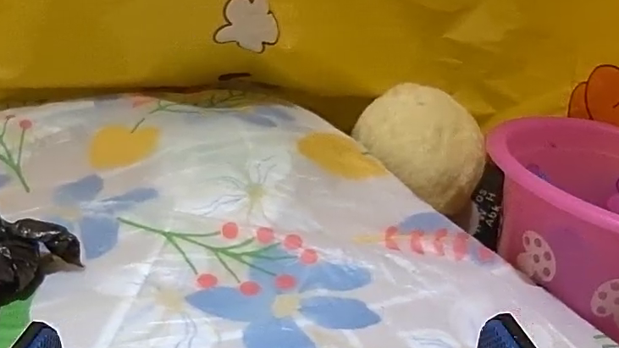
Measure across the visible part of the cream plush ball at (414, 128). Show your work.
Physical size ~ 13.3 cm
Opposite edges: (379, 97), (477, 183)
Apparent size = sqrt((477 - 379)**2 + (183 - 97)**2) = 130 px
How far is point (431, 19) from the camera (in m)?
0.59
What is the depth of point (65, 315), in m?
0.26
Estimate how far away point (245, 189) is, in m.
0.38
